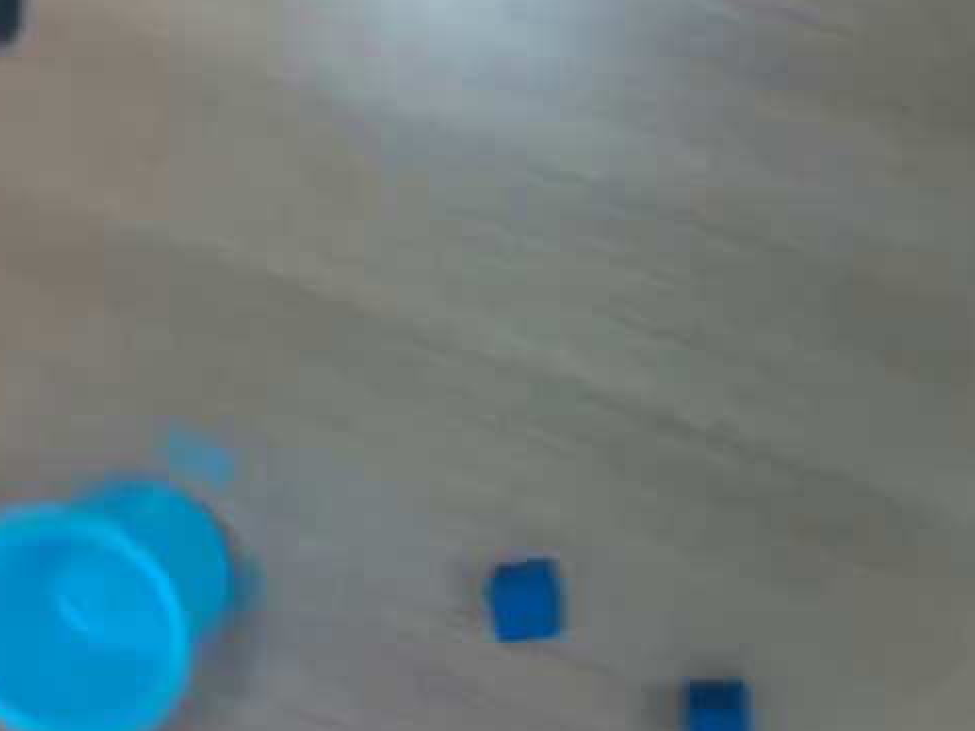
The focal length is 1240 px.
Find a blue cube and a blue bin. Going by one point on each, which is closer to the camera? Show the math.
Blue cube: pixel (524, 595), depth ≈ 49.8 cm
Blue bin: pixel (80, 605), depth ≈ 55.1 cm
Depths: 49.8 < 55.1
Closer: blue cube
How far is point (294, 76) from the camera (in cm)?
48.8
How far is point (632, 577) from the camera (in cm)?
51.8
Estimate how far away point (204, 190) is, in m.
0.505
